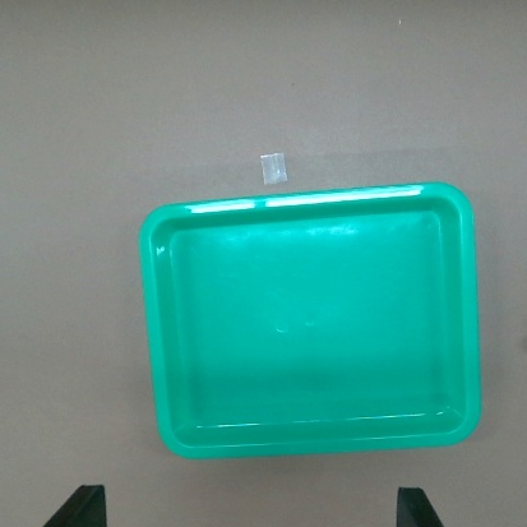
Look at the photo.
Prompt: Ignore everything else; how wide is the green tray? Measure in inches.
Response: 13.0 inches

